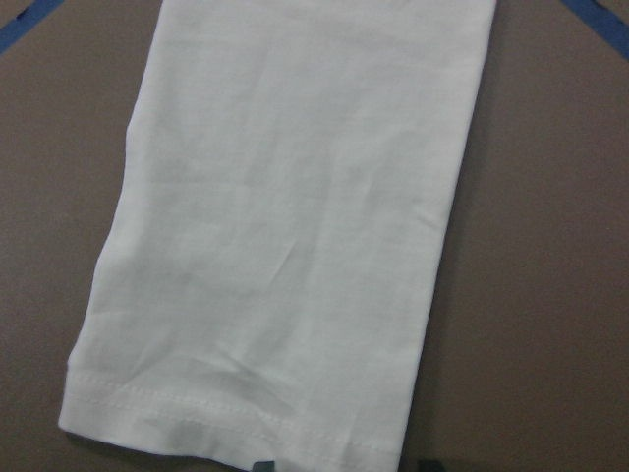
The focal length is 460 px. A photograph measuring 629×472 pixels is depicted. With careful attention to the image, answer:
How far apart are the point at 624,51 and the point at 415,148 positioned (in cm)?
8.2

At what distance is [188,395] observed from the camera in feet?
0.515

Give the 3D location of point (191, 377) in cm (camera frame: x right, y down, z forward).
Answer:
(-4.3, 4.8, 15.8)

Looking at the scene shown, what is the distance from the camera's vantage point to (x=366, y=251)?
0.157 m

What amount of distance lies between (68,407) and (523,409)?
0.155 m

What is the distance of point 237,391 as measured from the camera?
155mm

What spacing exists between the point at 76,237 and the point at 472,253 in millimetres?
145

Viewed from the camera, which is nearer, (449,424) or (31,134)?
(449,424)

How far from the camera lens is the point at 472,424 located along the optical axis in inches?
5.83

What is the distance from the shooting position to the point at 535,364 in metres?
0.149

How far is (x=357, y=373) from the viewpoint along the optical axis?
151mm

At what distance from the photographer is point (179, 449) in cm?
15.4

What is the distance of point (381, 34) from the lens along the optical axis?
0.169 m

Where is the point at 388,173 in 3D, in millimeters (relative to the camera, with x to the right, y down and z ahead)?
(26, -23, 160)

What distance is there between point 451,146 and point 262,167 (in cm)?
6.7

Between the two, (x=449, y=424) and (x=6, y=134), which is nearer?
(x=449, y=424)

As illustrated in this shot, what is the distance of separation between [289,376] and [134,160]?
0.324ft

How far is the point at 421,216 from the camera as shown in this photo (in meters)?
0.157

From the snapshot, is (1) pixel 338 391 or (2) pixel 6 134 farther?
(2) pixel 6 134

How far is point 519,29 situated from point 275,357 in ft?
0.480

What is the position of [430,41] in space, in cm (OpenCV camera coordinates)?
(4.2, -7.2, 16.7)
